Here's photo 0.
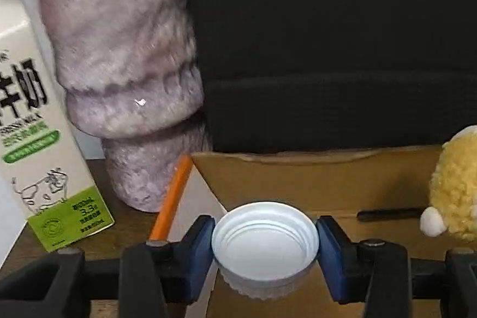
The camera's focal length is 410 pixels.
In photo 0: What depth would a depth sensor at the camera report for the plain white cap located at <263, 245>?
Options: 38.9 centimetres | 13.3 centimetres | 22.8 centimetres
13.3 centimetres
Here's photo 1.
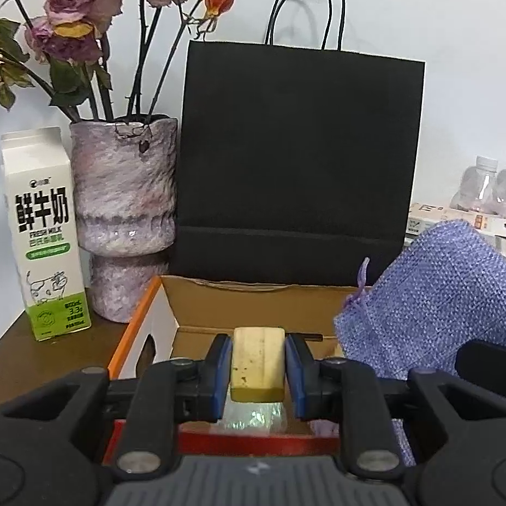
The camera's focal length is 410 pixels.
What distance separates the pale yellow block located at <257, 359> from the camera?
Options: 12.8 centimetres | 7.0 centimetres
12.8 centimetres
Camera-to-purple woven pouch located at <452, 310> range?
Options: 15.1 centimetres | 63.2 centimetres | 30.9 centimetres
15.1 centimetres
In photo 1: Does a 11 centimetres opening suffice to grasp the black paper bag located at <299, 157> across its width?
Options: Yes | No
No
